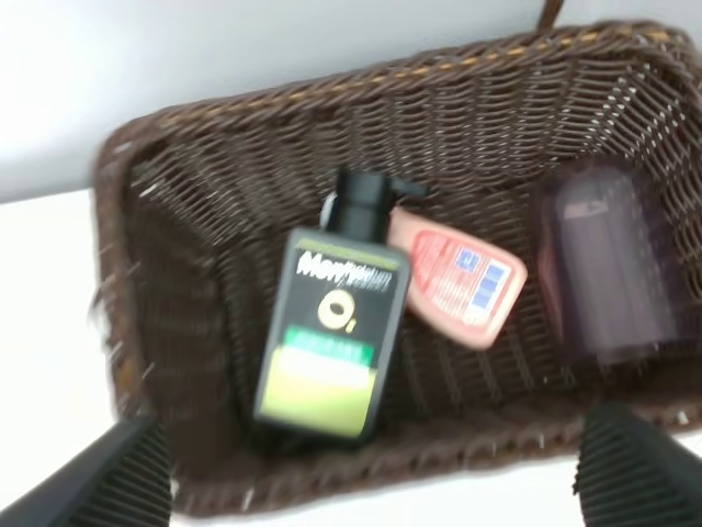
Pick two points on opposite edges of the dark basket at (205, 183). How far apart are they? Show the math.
Real size ≈ 18.6 cm
Opposite edges: (376, 66), (452, 470)
Size in the image = sqrt((452 - 376)^2 + (470 - 66)^2) = 411 px
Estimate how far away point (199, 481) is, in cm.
28.2
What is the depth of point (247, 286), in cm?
39.9
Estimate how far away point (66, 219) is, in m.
0.412
